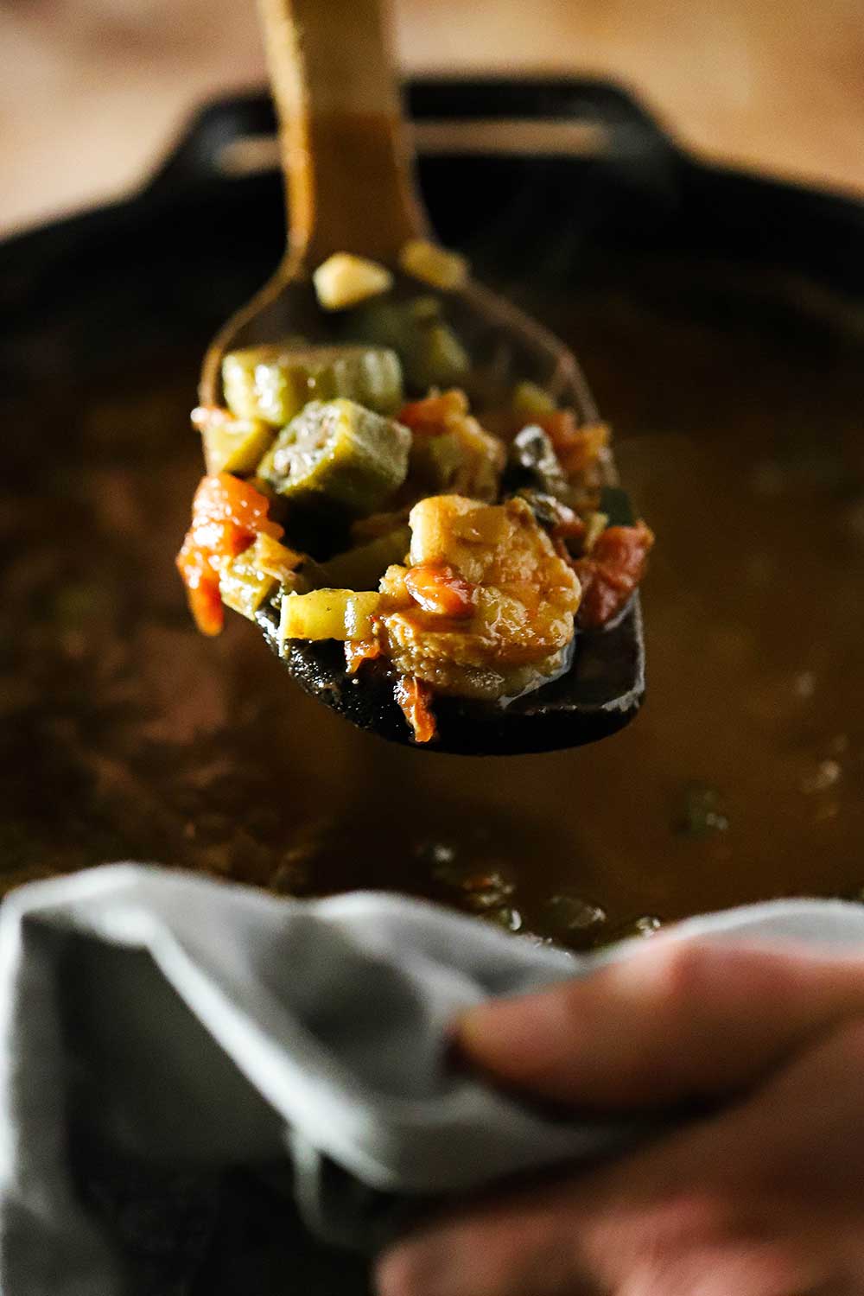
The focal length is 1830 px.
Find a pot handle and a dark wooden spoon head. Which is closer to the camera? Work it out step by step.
Pot handle: at (431, 117), depth ≈ 46.6 cm
Dark wooden spoon head: at (488, 725), depth ≈ 29.0 cm
Comparison: 29.0 < 46.6
Closer: dark wooden spoon head
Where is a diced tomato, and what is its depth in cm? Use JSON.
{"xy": [219, 541], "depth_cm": 30.5}
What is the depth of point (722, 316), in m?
0.460
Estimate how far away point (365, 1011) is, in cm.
25.7
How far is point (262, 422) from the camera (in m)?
0.327
